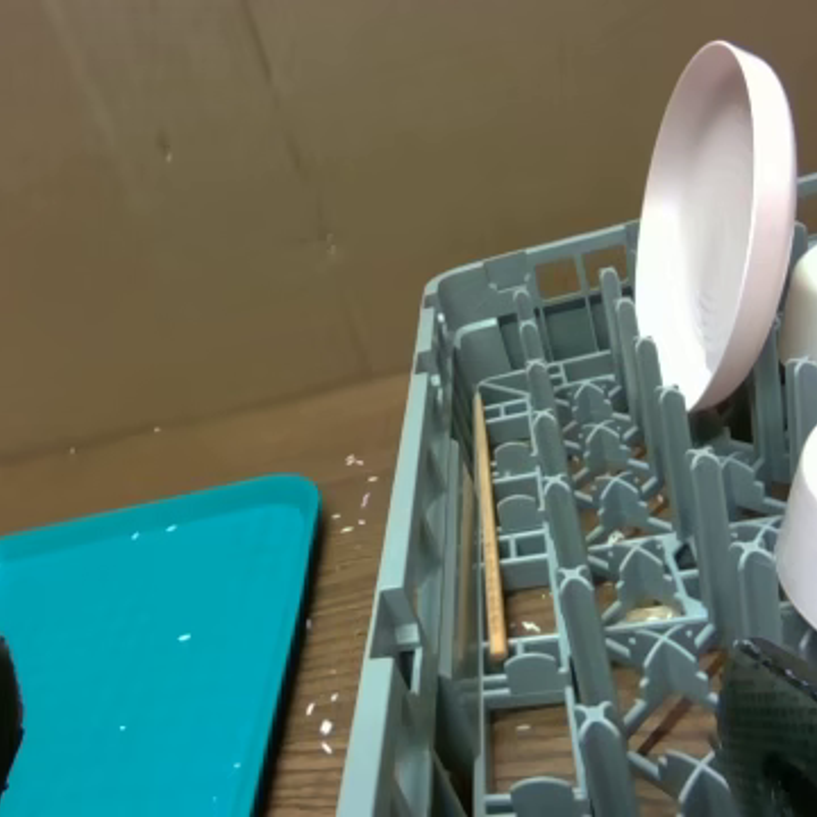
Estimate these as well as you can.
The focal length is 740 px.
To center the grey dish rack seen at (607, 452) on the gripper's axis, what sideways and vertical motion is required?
right: 128 mm, then down: 117 mm
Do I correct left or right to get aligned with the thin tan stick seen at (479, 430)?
right
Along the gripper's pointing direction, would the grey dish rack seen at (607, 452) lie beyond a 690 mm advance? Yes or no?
no
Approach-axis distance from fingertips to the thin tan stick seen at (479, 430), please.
347 mm
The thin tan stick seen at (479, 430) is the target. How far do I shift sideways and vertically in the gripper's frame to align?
right: 70 mm, then down: 137 mm
